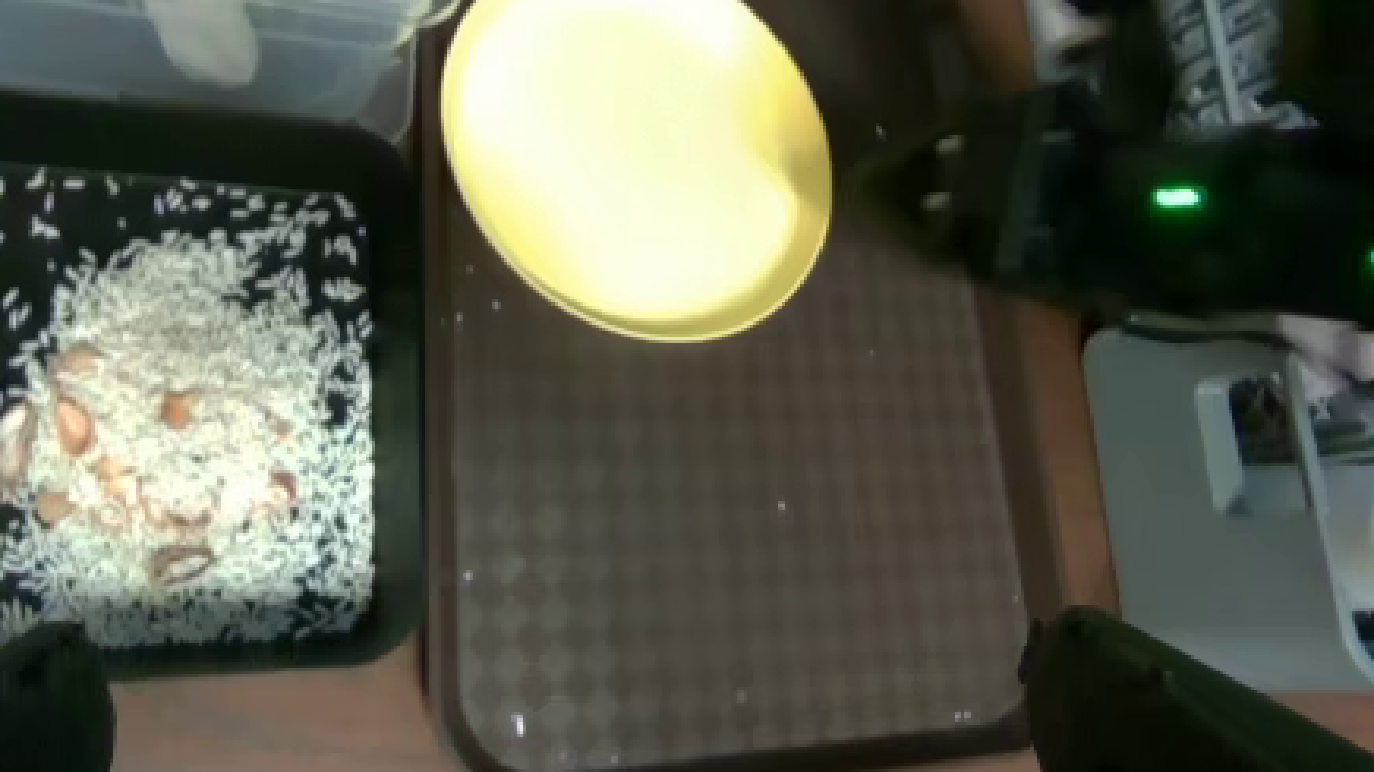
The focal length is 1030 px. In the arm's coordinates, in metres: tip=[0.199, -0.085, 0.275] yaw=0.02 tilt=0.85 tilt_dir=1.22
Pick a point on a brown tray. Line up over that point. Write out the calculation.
Brown tray: pixel (745, 559)
Spot straight below the gripper: (229, 648)
Gap right in the picture ≈ 0.201 m
Gap up in the picture ≈ 0.038 m
Picture right, in the arm's axes = (cos(yaw), sin(yaw)) = (cos(0.02), sin(0.02)) = (1.000, 0.020)
Picture up, in the arm's axes = (-sin(yaw), cos(yaw)) = (-0.020, 1.000)
Move = gap right × picture right + gap up × picture up = 0.201 × (1.000, 0.020) + 0.038 × (-0.020, 1.000) = (0.200, 0.042) m
Target = tip + move = (0.199, -0.085) + (0.200, 0.042) = (0.399, -0.043) m
Distance to move = √(0.200² + 0.042²) = 0.204 m
Lined up already (within 0.02 m)? 0.204 ≥ 0.02, so no
